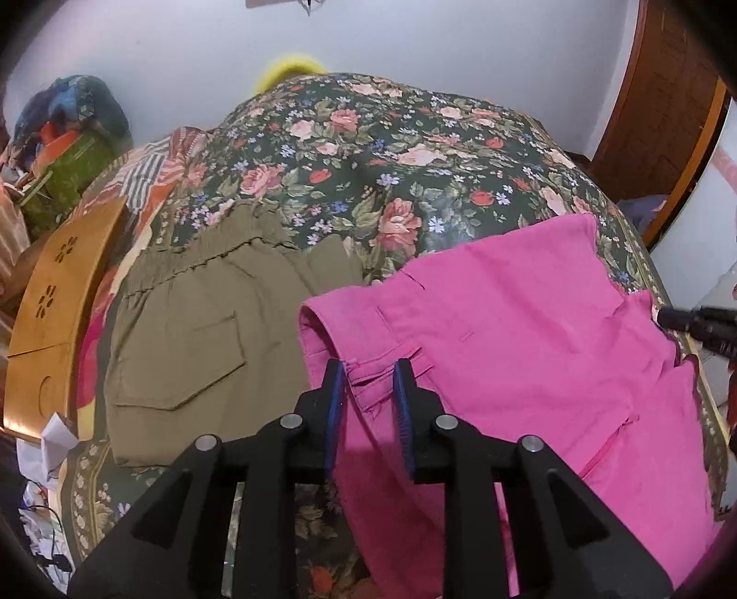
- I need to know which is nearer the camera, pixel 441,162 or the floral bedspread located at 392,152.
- pixel 441,162
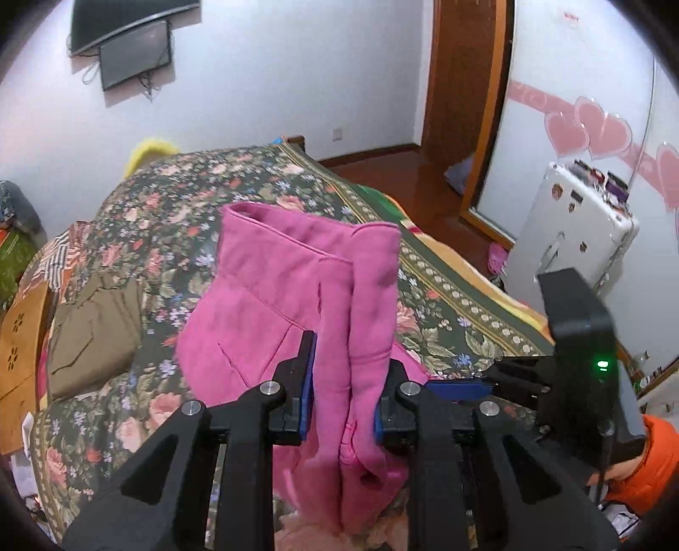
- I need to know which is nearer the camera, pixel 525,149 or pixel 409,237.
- pixel 409,237
